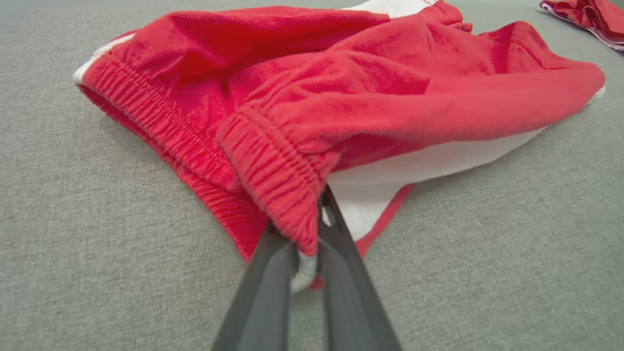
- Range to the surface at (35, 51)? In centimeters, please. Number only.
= 20.4
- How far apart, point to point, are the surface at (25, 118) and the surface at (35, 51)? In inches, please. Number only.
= 3.5
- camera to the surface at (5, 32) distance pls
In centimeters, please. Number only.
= 22.4
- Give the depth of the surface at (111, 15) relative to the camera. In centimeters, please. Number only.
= 25.6
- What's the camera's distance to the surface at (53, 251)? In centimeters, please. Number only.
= 11.5
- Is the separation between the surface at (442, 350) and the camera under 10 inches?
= Yes.
